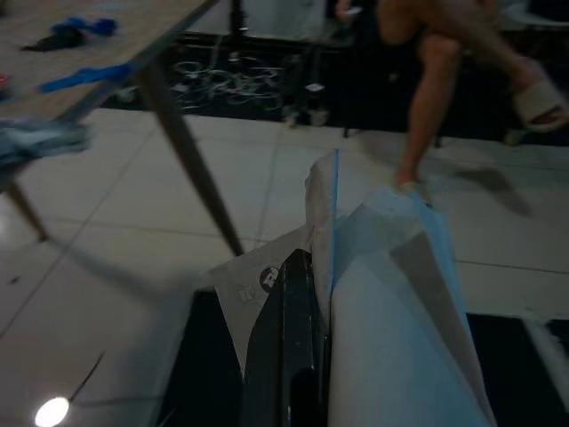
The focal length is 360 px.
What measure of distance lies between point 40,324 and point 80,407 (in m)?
0.25

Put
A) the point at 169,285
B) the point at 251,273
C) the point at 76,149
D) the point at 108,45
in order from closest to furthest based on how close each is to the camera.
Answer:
the point at 251,273 → the point at 76,149 → the point at 108,45 → the point at 169,285

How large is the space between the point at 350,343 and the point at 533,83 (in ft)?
3.94

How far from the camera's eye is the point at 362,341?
0.238 ft

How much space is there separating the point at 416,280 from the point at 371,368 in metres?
0.03

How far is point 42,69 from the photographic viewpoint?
29.9 cm

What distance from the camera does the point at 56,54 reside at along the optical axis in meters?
0.32

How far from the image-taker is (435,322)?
0.273 ft

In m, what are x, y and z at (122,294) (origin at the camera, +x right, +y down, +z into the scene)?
(-0.435, 0.217, 0.943)

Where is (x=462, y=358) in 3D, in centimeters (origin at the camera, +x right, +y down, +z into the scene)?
(3.8, 3.2, 7.8)

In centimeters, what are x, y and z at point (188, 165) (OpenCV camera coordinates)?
(-19.1, -8.7, 68.7)

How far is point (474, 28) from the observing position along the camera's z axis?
99.2 cm

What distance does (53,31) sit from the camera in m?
0.33

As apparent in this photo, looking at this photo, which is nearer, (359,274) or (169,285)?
(359,274)

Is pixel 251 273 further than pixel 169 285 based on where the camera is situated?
No

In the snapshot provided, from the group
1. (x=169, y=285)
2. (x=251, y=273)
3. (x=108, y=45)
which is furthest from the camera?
(x=169, y=285)

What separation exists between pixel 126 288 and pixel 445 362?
1.01 meters

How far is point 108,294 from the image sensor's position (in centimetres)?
94.0

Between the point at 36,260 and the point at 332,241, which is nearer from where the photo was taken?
the point at 332,241

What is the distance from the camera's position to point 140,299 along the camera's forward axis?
936mm

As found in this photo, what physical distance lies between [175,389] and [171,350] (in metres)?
0.09

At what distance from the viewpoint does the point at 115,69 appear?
0.30 meters

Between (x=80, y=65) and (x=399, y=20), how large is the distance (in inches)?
42.17
